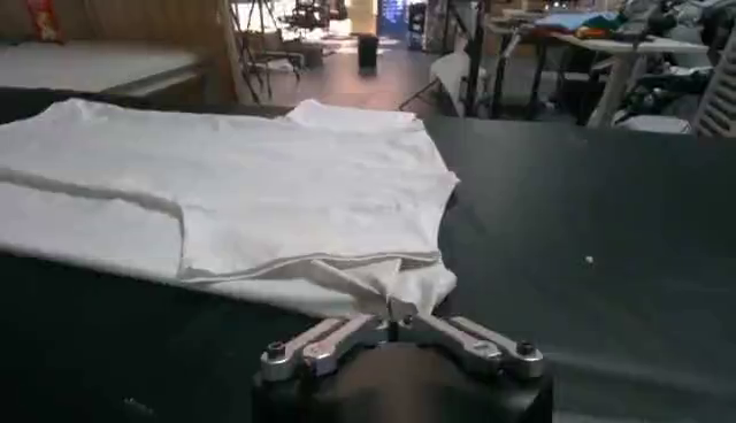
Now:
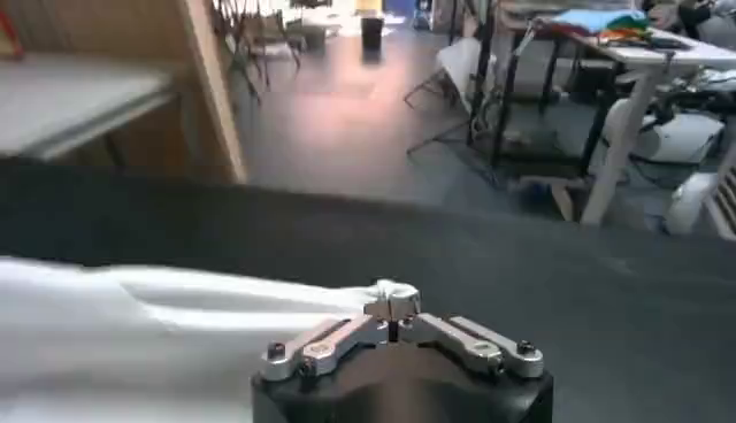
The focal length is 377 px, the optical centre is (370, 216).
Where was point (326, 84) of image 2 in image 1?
[325, 95]
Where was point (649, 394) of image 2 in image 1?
[596, 190]
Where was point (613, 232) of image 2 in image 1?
[578, 127]
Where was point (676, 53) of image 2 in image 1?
[642, 43]
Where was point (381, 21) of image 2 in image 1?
[376, 40]
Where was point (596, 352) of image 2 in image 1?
[561, 175]
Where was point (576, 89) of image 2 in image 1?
[561, 98]
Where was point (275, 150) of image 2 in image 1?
hidden
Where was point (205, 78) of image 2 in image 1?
[232, 55]
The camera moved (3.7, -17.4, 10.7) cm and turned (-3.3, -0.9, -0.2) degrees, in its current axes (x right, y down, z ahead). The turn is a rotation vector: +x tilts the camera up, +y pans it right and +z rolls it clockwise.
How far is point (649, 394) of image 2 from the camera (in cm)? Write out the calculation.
Match in image 1: (596, 190)
Lens distortion: small
Without the rotation = (596, 190) rotated by (3.3, 0.9, 0.2) degrees = (606, 169)
Shift in y = 169 - 394 = -225 px
Pixels from centre = 169 - 216 = -47 px
Depth = (focal length * move down - pixels from centre * move ahead) / shift = (377 * (-17.4) - (-47) * 10.7) / (-225) = (-6559.8 - (-502.9)) / (-225) = -6056.9 / (-225) = 26.9 cm
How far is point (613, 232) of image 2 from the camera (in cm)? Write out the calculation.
Match in image 1: (578, 127)
Lens distortion: small
Without the rotation = (578, 127) rotated by (3.3, 0.9, 0.2) degrees = (589, 104)
Shift in y = 104 - 232 = -128 px
Pixels from centre = 104 - 216 = -112 px
Depth = (focal length * move down - pixels from centre * move ahead) / shift = (377 * (-17.4) - (-112) * 10.7) / (-128) = (-6559.8 - (-1198.4)) / (-128) = -5361.4 / (-128) = 41.9 cm
